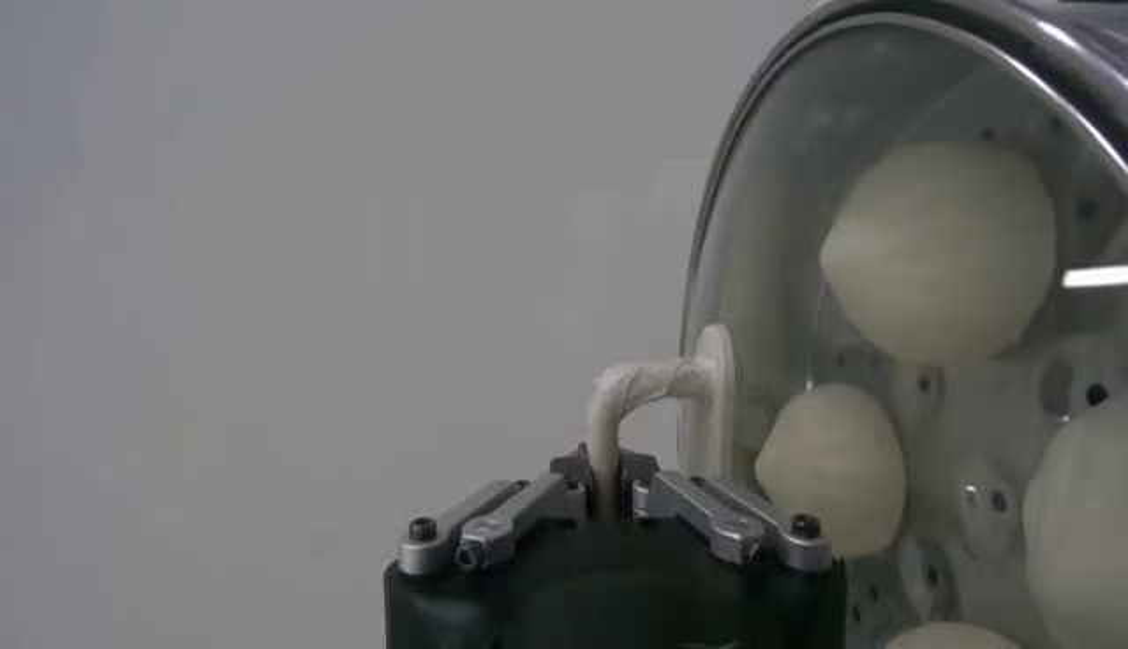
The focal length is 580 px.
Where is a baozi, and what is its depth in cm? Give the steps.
Position in the image: (938, 249)
Edges: (937, 141), (937, 365)
Size in the image = 365 - 141 = 224 px
Physical size ≈ 7.4 cm
Distance = focal length × physical size / size in the image = 580 × 7.4 / 224 = 19.2 cm
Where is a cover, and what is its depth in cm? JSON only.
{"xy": [776, 249], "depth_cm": 27.4}
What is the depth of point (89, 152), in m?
0.42
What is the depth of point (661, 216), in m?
0.46
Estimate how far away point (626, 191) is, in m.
0.46
